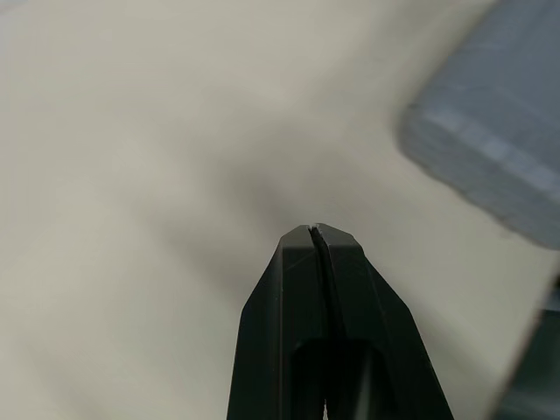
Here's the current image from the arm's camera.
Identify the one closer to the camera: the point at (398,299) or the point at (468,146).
The point at (398,299).
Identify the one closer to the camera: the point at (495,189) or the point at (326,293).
The point at (326,293).
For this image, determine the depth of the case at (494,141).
18.4 cm.
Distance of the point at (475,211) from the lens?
20.4 cm.
